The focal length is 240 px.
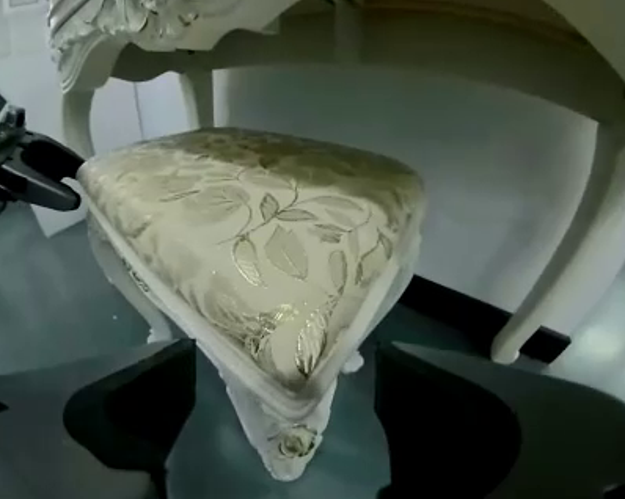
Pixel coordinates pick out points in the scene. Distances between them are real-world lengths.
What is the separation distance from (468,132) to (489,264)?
10.82 inches

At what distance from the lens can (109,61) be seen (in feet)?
0.52

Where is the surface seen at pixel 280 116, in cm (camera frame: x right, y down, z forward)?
(-7.0, -30.3, 48.7)

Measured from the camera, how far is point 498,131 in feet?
1.01

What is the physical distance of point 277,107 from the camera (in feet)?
1.56

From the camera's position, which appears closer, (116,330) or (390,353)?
(390,353)

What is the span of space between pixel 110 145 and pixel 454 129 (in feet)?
3.66

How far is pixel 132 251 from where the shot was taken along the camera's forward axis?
0.10m

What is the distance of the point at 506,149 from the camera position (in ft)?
1.04

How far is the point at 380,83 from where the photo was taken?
355mm

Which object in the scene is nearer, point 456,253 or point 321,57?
point 321,57

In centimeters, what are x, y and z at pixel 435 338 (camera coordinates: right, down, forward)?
(29.8, 21.8, 54.1)

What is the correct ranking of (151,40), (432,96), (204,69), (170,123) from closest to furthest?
(151,40) → (432,96) → (204,69) → (170,123)

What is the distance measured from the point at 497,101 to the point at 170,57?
0.62 m

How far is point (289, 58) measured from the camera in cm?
37.4

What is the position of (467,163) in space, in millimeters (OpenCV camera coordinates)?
(275, -143, 366)

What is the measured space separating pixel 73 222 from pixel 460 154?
4.139ft

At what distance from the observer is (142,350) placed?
6.2cm

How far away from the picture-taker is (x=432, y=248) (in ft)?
1.64

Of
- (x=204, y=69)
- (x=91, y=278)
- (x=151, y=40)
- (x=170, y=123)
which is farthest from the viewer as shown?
(x=170, y=123)

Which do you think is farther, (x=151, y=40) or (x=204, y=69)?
(x=204, y=69)

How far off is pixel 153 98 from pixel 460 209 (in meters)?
0.98

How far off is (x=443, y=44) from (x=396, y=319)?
22.60 inches
